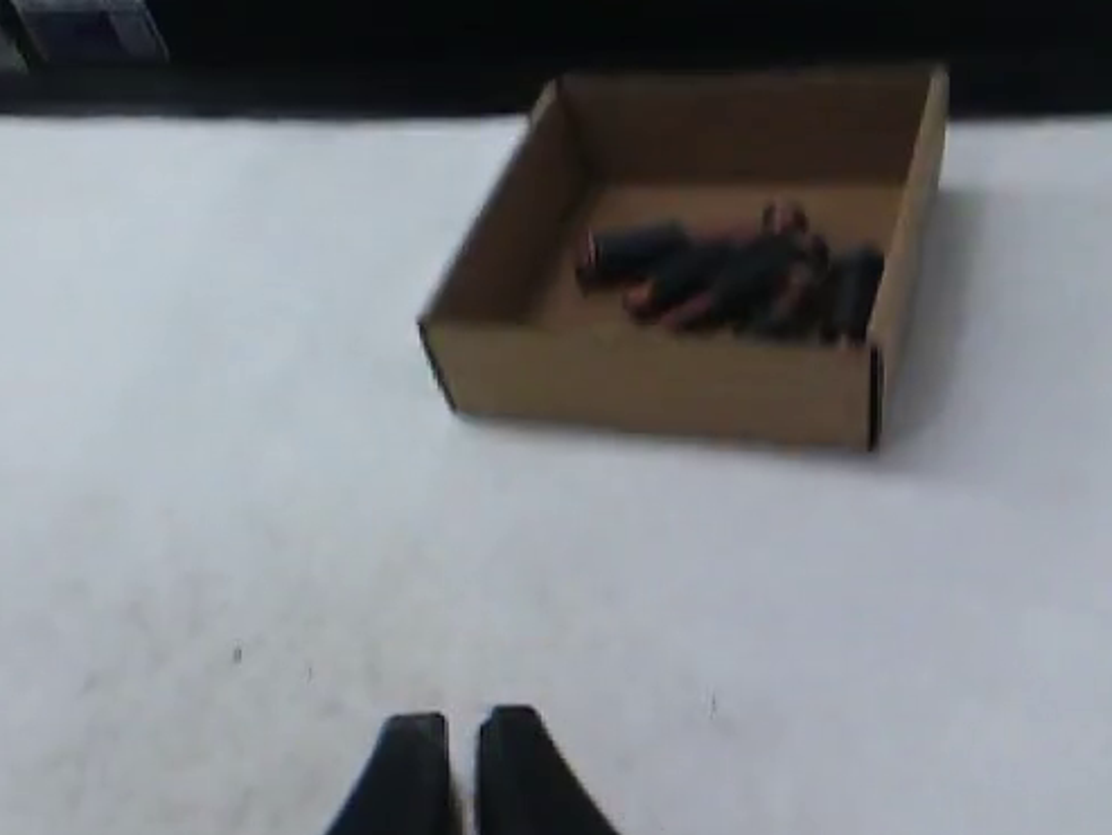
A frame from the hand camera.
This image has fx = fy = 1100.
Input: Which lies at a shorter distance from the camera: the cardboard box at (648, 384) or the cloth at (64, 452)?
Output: the cardboard box
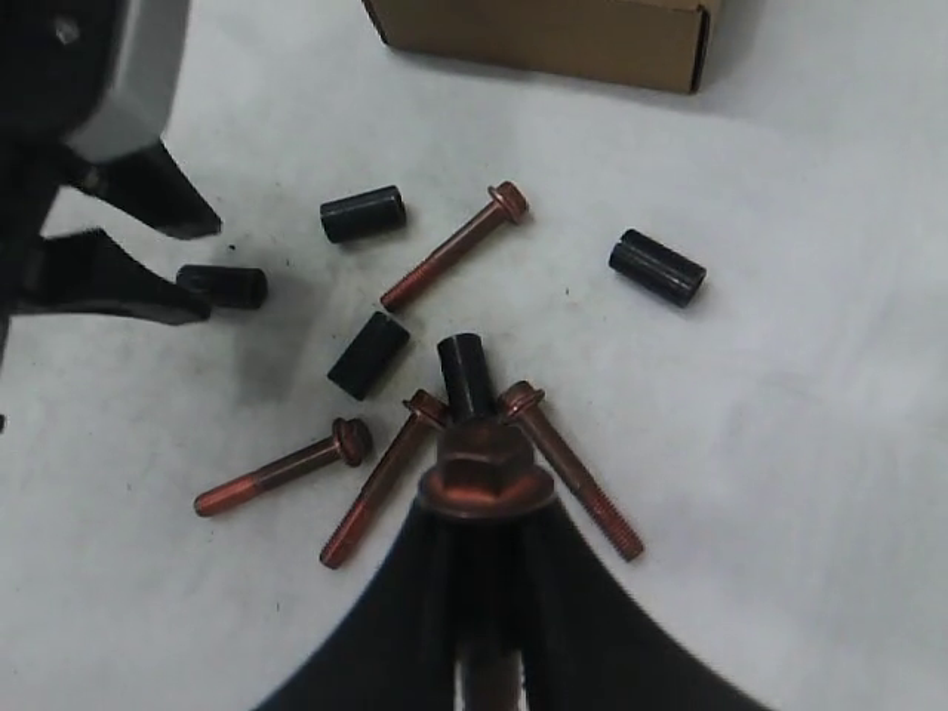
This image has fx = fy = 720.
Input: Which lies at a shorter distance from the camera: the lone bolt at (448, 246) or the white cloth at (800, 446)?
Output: the white cloth
